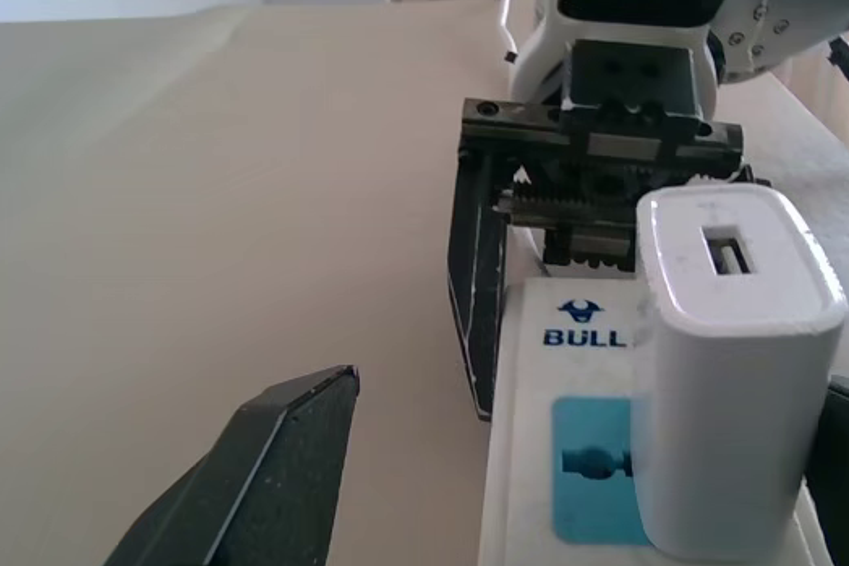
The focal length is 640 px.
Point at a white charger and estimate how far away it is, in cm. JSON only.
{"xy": [731, 373], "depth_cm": 8.0}
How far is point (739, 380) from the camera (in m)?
0.08
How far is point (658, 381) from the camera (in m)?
0.09
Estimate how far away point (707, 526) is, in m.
0.09
